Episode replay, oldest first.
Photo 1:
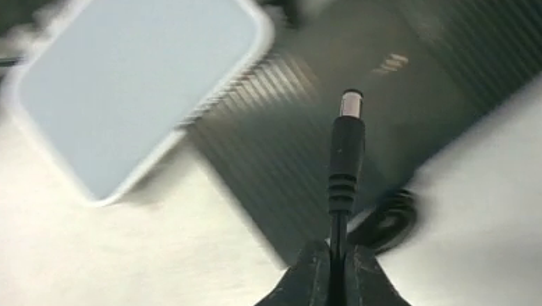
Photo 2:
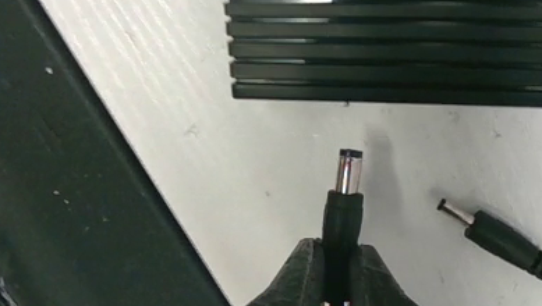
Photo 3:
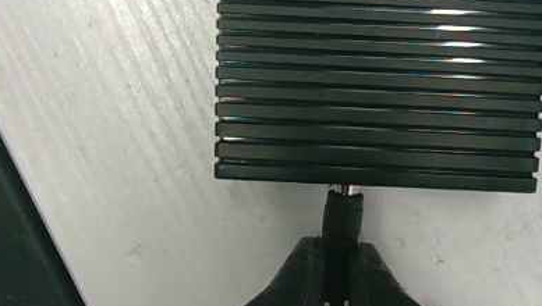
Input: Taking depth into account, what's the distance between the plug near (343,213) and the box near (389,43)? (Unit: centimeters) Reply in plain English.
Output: Approximately 3.9 centimeters.
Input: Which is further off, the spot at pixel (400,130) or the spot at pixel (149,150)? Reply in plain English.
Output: The spot at pixel (149,150) is deeper.
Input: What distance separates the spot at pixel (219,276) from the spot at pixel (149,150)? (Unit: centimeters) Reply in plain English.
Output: 3.6 centimeters
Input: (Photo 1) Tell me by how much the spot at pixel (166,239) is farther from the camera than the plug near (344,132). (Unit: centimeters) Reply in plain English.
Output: About 11.5 centimeters further away.
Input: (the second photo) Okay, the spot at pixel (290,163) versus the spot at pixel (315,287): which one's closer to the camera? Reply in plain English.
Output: The spot at pixel (315,287) is closest.
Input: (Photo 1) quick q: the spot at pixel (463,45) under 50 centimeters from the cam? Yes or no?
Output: Yes
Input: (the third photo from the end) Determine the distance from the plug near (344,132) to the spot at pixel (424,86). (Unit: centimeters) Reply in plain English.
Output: My estimate is 6.3 centimeters.
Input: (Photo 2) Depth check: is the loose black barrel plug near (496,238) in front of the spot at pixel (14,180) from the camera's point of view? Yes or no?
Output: Yes
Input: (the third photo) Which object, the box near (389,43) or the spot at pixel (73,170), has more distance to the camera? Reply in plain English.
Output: The spot at pixel (73,170) is further.
